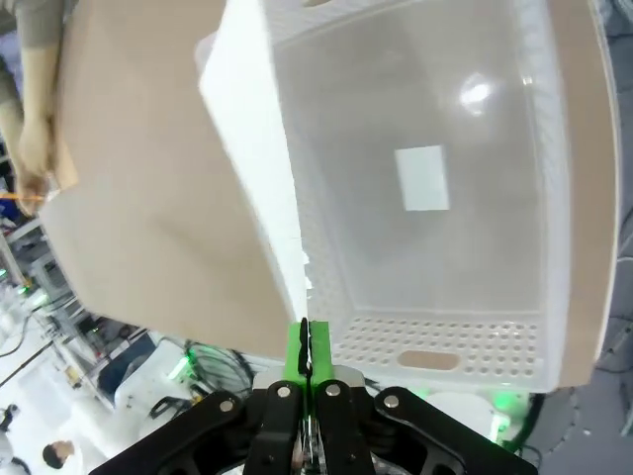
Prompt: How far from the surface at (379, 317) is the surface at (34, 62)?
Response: 643 millimeters

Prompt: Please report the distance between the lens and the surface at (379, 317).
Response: 346 millimeters

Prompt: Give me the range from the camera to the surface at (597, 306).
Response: 231 millimeters

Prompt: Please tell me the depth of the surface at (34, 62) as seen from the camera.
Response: 398 millimeters

